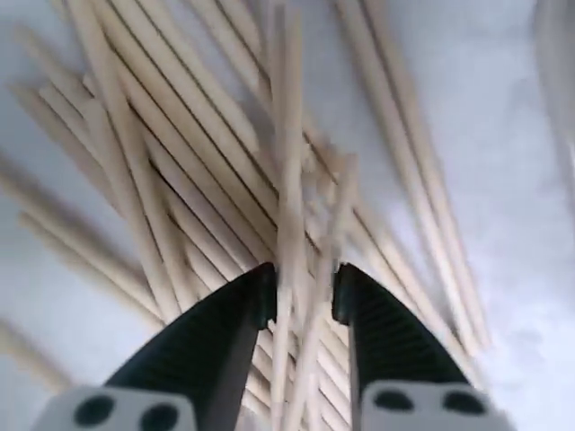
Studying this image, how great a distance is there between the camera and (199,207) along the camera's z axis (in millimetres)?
126

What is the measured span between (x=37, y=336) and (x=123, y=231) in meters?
0.049

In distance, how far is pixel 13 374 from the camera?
139 millimetres

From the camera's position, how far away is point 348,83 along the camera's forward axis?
4.79 inches

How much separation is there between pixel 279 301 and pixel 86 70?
0.089 m

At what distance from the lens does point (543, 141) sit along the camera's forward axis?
13.4cm

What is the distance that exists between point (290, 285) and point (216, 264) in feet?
0.084

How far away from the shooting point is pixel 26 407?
0.143 meters

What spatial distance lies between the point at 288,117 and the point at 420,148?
0.143 ft

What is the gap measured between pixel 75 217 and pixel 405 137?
106 millimetres

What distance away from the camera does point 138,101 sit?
0.381 ft

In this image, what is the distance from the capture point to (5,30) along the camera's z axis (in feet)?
0.353

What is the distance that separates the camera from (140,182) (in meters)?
0.121

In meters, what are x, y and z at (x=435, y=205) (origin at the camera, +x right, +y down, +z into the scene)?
(0.046, -0.004, 0.136)

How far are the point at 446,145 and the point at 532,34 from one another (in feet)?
0.133

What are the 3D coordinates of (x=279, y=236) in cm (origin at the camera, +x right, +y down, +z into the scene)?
(-0.6, 0.7, 12.9)

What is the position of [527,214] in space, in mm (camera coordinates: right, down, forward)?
(80, -1, 141)

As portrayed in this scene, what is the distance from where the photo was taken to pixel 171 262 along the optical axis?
0.129 m
